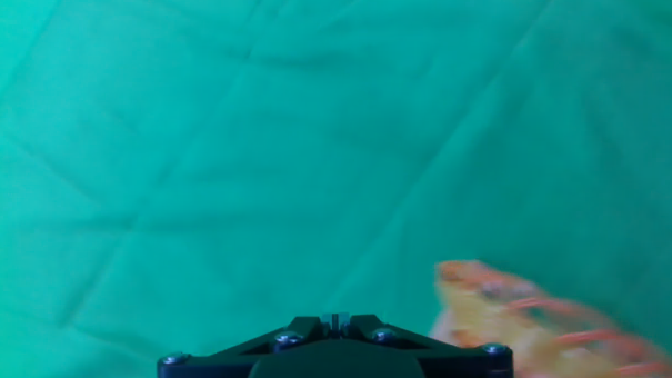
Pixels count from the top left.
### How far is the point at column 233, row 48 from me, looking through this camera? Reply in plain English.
Around 433 millimeters.

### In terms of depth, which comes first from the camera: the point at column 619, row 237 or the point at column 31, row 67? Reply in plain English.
The point at column 619, row 237 is closer to the camera.

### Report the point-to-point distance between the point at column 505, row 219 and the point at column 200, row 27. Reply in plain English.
Close to 304 millimeters.

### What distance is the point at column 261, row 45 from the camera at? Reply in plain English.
Close to 429 millimeters.

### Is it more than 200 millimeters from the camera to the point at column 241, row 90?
yes

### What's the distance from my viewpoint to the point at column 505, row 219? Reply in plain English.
About 399 millimeters.

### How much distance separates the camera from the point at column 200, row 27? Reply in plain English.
It's about 438 millimeters away.

